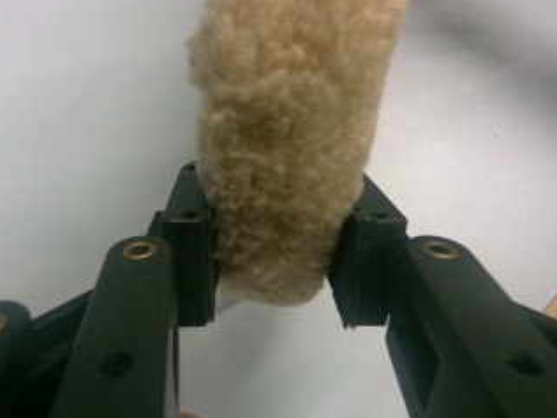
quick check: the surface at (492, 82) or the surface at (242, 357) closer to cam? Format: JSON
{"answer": "surface at (242, 357)"}
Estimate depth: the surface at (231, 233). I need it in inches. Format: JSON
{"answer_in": 3.4}
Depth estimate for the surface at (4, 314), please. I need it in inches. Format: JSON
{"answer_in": 2.2}
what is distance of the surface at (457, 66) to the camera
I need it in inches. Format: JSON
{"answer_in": 11.5}
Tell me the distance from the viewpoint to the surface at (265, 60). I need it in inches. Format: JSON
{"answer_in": 2.8}
